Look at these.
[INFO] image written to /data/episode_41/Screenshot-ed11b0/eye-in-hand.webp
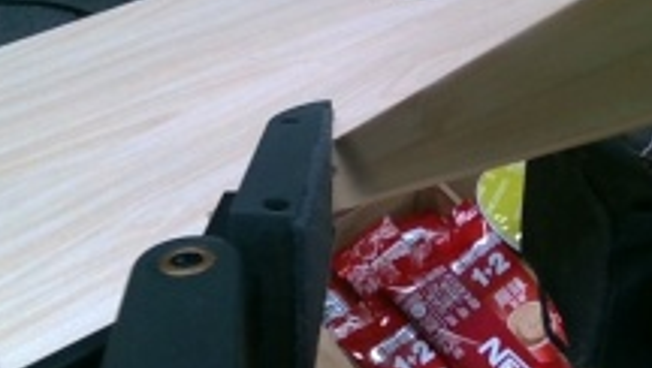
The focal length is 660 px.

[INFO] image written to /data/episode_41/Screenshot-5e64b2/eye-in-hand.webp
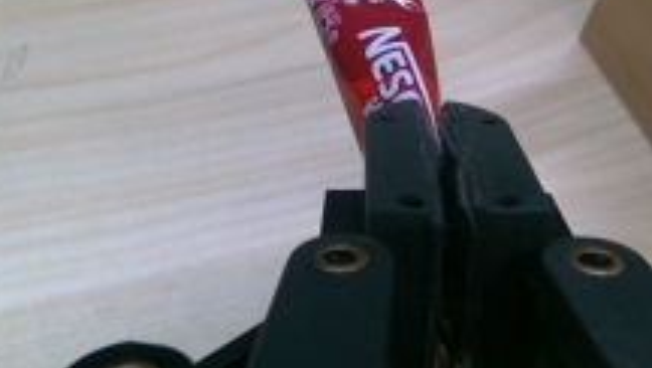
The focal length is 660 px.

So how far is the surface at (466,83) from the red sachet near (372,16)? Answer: About 11.5 cm
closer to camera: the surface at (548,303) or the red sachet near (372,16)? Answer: The surface at (548,303)
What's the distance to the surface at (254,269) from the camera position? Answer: About 19.3 cm
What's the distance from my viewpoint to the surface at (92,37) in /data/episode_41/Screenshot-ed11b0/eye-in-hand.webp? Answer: About 42.4 cm
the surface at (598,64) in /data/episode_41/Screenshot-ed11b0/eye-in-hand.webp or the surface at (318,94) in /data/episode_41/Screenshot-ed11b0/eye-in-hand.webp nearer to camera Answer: The surface at (598,64) in /data/episode_41/Screenshot-ed11b0/eye-in-hand.webp
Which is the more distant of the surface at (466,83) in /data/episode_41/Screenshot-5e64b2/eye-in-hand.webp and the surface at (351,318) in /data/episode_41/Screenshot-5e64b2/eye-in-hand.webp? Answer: The surface at (466,83) in /data/episode_41/Screenshot-5e64b2/eye-in-hand.webp
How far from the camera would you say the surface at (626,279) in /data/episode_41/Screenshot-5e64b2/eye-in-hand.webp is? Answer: About 6.8 cm
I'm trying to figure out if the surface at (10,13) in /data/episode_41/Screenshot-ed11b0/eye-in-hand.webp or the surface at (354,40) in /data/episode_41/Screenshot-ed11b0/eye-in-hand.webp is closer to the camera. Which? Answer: The surface at (354,40) in /data/episode_41/Screenshot-ed11b0/eye-in-hand.webp
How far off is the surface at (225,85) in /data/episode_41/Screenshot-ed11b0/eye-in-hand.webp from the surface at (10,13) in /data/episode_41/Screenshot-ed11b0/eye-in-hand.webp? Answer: About 131.3 cm
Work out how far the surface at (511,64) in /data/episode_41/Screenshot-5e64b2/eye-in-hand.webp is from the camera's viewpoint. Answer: About 23.6 cm
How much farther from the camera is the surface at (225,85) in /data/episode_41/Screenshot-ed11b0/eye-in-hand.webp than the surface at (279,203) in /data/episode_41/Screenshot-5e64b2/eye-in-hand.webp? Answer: 18.8 cm
